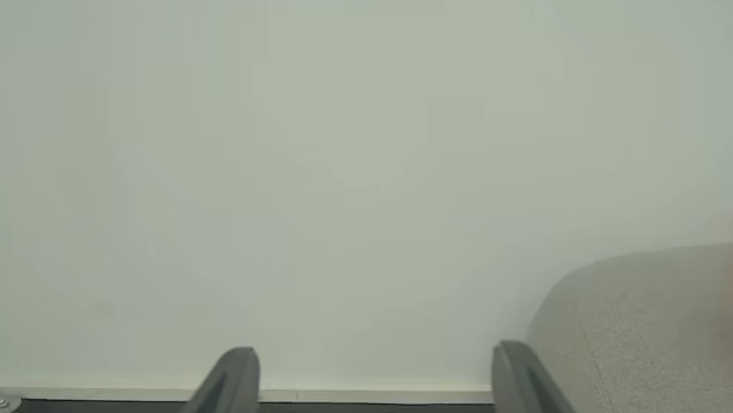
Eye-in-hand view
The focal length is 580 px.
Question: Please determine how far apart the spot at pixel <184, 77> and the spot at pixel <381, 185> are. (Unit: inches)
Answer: 9.8in.

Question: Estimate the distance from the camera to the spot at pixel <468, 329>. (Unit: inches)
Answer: 30.1in.

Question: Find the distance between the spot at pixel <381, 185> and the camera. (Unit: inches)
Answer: 27.6in.

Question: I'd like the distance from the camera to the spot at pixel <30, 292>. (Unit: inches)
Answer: 32.6in.

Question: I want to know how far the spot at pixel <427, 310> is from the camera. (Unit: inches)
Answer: 29.9in.

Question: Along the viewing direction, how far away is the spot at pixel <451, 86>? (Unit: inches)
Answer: 25.6in.

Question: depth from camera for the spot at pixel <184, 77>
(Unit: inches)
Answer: 26.9in.

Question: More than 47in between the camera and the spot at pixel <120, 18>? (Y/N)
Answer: N.

